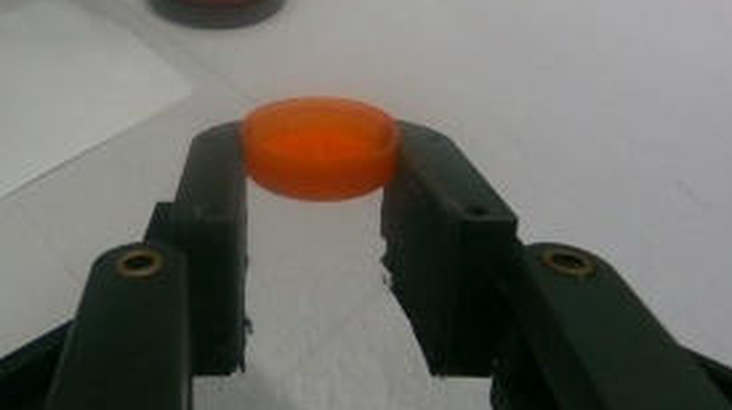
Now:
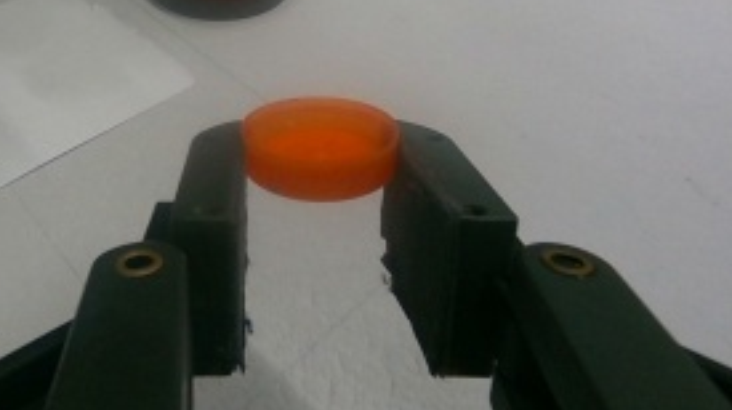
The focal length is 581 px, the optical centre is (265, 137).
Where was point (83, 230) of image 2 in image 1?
[85, 237]
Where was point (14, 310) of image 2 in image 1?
[17, 317]
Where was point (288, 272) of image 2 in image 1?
[287, 278]
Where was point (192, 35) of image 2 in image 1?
[191, 44]
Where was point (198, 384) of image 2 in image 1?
[198, 386]
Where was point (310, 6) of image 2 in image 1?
[307, 14]
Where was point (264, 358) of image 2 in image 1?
[264, 362]
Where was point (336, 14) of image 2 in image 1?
[333, 22]
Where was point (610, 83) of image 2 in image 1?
[605, 89]
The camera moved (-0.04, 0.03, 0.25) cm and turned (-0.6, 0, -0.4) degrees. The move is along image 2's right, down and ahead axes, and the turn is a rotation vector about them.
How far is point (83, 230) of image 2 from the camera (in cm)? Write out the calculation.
Same point in image 1: (85, 237)
Lens distortion: small
With the camera's turn undone = (85, 237) rotated by (0.6, 0, 0.4) degrees = (85, 229)
Disparity in x = 85 - 83 = 2 px, too small to triangulate
Estimated depth ~ 17.3 cm
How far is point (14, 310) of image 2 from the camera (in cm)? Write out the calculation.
Same point in image 1: (17, 317)
Lens distortion: small
With the camera's turn undone = (17, 317) rotated by (0.6, 0, 0.4) degrees = (17, 309)
Disparity in x = 17 - 14 = 3 px, too small to triangulate
Estimated depth ~ 15.4 cm
